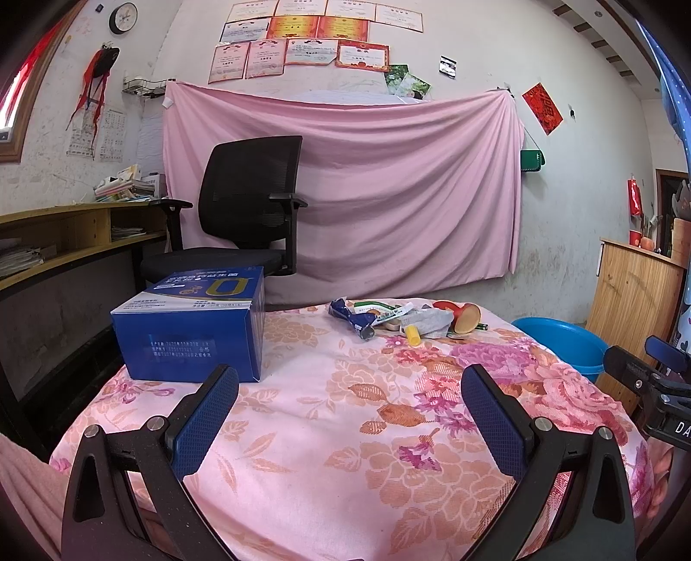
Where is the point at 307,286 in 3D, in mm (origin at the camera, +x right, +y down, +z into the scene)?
(-181, -22, 1209)

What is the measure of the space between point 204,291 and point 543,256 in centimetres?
184.8

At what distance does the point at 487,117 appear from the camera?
1075 mm

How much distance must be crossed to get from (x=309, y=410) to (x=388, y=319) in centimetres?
19.8

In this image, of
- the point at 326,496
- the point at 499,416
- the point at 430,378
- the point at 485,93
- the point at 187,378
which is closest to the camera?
the point at 499,416

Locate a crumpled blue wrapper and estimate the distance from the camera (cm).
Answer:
(352, 317), 32.7 cm

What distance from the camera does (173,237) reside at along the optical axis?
0.898 m

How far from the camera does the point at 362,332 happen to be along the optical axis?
30.6 centimetres

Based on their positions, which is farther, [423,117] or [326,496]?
[423,117]

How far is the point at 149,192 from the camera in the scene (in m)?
0.886

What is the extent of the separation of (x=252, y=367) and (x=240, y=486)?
122 millimetres

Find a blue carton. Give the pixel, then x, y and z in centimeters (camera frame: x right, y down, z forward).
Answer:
(194, 330), at (-12.8, 3.3, 19.5)

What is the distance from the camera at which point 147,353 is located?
186 mm

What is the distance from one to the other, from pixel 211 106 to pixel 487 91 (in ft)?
4.890

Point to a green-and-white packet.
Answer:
(380, 309)

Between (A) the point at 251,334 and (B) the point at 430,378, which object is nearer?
(A) the point at 251,334

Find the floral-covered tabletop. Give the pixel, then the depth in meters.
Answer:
(328, 432), 0.159 meters

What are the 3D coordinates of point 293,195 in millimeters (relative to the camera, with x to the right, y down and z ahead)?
(-152, -271, 709)

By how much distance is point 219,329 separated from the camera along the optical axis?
201mm

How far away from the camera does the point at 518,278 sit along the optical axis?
1.404 m

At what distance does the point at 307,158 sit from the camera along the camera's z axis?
1.068 meters
